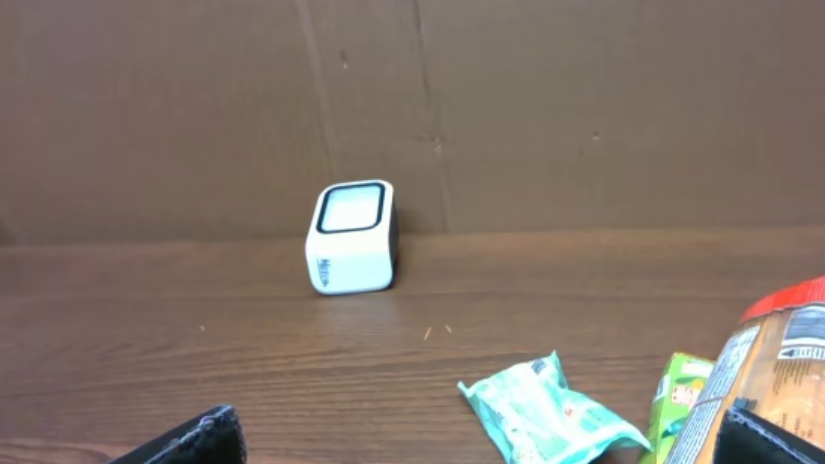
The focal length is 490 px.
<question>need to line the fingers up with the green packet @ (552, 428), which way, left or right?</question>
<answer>Right</answer>
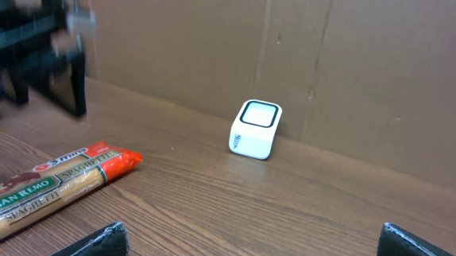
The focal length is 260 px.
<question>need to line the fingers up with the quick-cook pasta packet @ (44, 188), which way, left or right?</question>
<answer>Left</answer>
